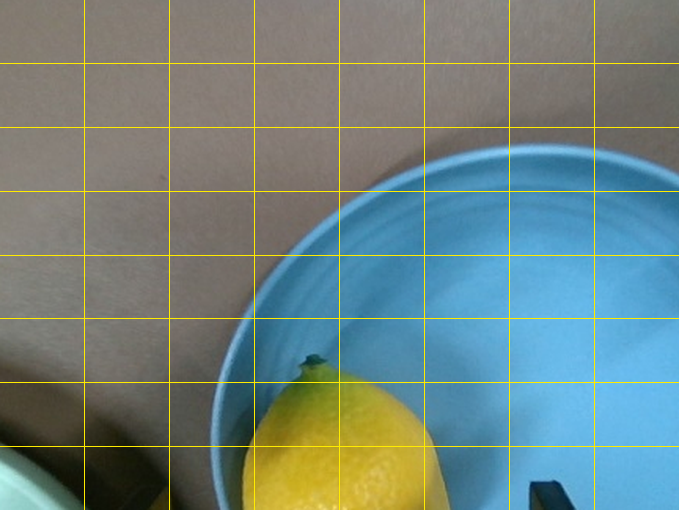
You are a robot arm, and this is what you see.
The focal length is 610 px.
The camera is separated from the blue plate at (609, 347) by 0.19 metres.
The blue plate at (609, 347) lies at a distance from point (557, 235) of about 0.04 metres.
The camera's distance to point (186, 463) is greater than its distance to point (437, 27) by 0.04 metres.
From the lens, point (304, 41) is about 0.19 metres away.
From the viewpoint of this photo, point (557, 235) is 0.18 metres away.
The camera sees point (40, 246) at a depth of 0.21 metres.
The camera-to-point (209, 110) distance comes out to 0.19 metres.
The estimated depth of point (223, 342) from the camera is 0.21 metres.
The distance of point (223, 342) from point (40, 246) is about 0.07 metres.
